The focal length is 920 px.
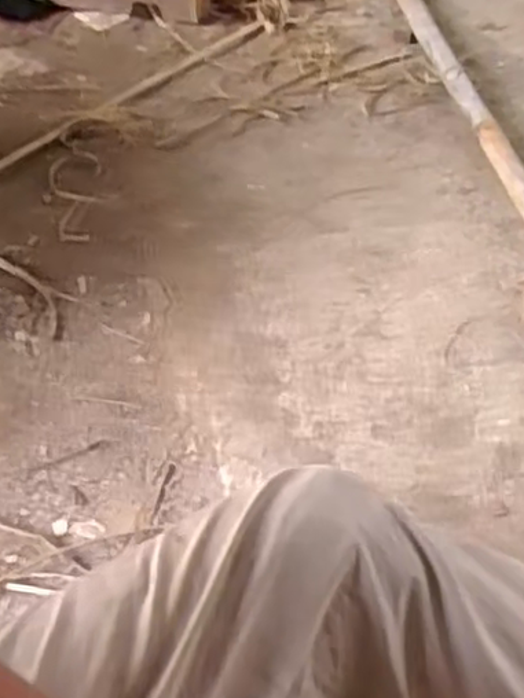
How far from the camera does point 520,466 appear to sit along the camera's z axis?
0.95 m

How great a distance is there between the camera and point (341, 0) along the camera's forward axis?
1650 millimetres

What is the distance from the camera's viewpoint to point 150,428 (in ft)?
3.36

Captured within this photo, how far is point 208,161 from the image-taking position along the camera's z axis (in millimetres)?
1336

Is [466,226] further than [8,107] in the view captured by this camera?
No

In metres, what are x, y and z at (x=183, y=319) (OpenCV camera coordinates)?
(-0.094, -0.036, 1.139)

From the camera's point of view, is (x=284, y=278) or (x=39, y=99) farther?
(x=39, y=99)

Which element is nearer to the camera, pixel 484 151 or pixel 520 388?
pixel 520 388

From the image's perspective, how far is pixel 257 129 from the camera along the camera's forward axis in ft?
4.57

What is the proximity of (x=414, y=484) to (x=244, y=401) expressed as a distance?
215 millimetres

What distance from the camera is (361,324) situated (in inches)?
43.49

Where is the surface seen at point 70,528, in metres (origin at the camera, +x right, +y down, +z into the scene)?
(-0.191, 0.182, 0.951)

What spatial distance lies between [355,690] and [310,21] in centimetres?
127.6

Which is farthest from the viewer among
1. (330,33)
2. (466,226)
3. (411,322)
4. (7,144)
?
(330,33)

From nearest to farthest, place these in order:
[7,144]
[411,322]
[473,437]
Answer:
1. [473,437]
2. [411,322]
3. [7,144]

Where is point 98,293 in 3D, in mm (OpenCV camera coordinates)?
(-203, -70, 1173)

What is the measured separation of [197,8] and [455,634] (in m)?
1.34

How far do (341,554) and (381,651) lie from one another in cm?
7.4

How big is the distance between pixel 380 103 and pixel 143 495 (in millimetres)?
780

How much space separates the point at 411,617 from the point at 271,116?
38.84 inches

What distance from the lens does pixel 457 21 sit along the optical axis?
1.66 meters

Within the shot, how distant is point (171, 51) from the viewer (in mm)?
1566

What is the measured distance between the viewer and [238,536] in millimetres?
551
